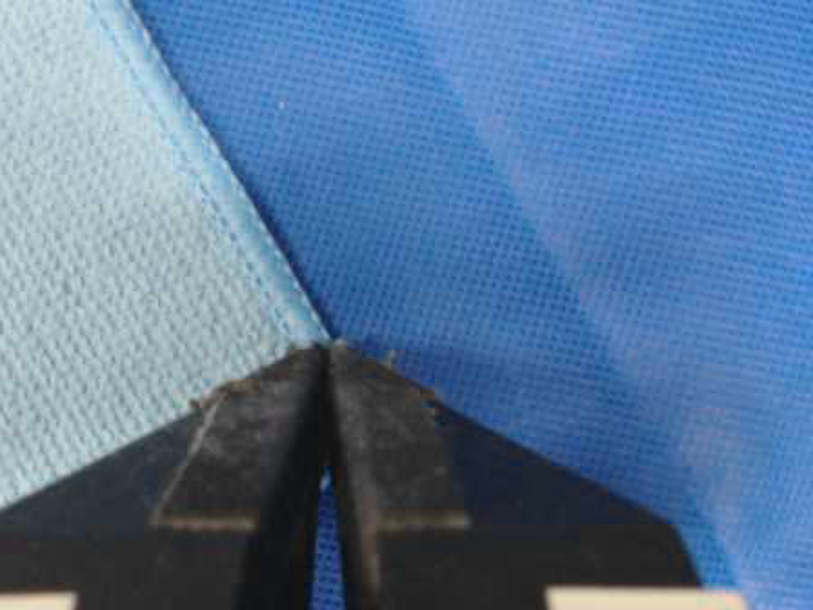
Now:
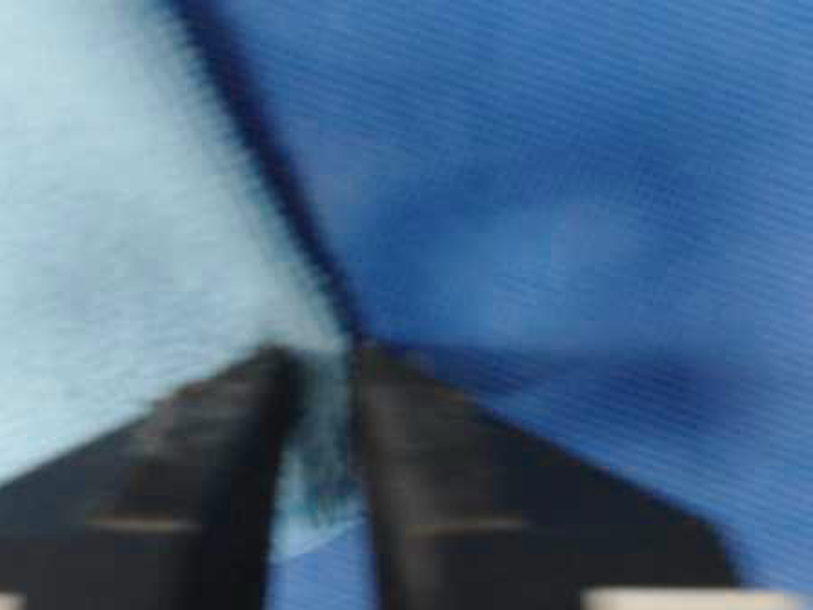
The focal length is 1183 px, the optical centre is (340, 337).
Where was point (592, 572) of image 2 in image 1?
on the gripper
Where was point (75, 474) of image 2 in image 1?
on the gripper
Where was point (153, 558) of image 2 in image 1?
on the gripper
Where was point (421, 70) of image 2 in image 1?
out of view
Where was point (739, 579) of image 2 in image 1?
on the gripper
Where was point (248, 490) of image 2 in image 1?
on the gripper
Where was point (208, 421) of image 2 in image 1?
on the gripper
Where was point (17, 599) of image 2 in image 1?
on the gripper
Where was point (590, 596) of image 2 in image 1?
on the gripper
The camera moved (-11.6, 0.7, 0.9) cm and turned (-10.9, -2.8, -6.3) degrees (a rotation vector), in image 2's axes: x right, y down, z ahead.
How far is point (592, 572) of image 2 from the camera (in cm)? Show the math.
Same point in image 1: it moves with the camera, so can't triangulate
Depth by eye ≈ 8.1 cm
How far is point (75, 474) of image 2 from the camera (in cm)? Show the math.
Same point in image 1: it moves with the camera, so can't triangulate
Depth by eye ≈ 10.3 cm
